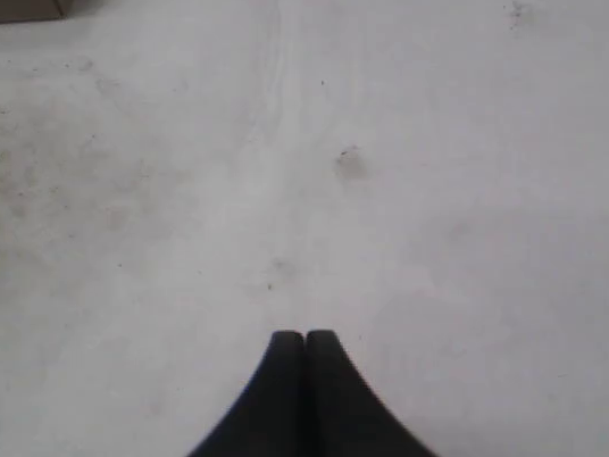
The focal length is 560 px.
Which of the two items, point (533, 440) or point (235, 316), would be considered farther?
point (235, 316)

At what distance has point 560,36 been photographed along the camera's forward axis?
1.013 feet

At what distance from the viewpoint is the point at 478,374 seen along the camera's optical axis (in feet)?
0.655

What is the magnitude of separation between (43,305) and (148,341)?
0.049 metres

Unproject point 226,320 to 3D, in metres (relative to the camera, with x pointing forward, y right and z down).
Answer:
(0.218, -0.030, 0.036)

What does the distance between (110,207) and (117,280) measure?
41mm

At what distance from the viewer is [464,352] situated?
204 mm

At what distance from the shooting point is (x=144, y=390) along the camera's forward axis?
0.203 m

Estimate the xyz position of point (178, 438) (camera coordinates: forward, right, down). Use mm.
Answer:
(192, -43, 71)

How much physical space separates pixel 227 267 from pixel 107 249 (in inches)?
2.14

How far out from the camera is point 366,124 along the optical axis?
27.8cm

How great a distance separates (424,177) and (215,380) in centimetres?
12.8

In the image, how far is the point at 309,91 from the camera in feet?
0.969

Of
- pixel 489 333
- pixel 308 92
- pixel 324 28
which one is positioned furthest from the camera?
pixel 324 28

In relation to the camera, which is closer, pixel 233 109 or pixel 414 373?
pixel 414 373

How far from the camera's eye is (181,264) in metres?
0.234

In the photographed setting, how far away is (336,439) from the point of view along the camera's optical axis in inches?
3.04

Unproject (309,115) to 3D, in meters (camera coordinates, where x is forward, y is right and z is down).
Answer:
(0.284, 0.003, -0.058)

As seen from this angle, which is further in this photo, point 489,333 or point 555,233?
point 555,233

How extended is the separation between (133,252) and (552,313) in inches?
6.71

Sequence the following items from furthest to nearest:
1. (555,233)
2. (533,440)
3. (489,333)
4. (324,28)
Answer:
(324,28) → (555,233) → (489,333) → (533,440)

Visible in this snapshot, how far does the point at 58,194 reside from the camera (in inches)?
10.30

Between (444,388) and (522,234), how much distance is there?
0.077 meters
